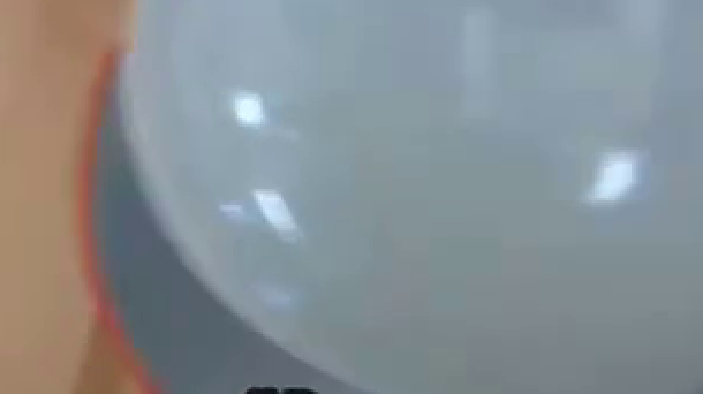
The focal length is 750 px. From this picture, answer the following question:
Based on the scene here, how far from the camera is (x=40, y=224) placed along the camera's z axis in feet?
0.746

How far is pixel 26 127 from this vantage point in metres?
0.238

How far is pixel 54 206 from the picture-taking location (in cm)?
23.1

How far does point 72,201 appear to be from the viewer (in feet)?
0.769
